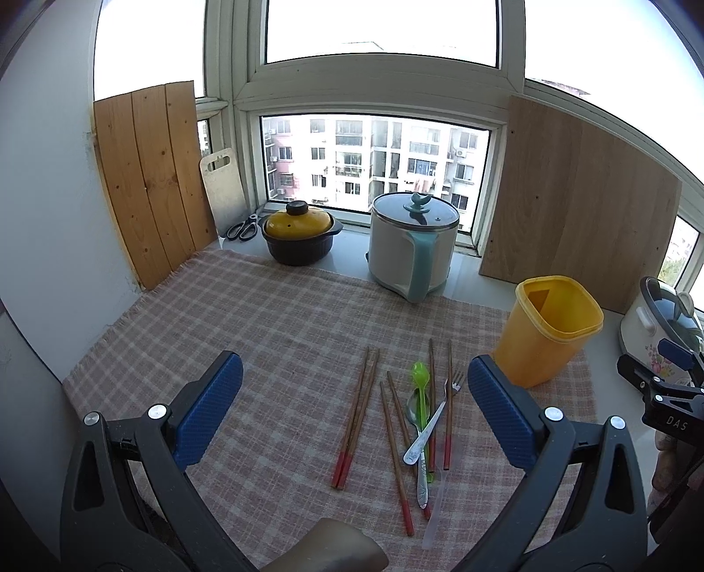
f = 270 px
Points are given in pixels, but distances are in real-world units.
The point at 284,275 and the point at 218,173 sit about 362 mm from each other.
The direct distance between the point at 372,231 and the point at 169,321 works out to 435 mm.
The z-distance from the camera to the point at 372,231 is 509 mm.
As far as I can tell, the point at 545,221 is 472 mm from the camera.
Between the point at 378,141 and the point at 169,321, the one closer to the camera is the point at 169,321.
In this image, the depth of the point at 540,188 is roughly 448 mm.
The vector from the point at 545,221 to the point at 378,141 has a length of 449 mm.
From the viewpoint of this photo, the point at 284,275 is 562 mm away.
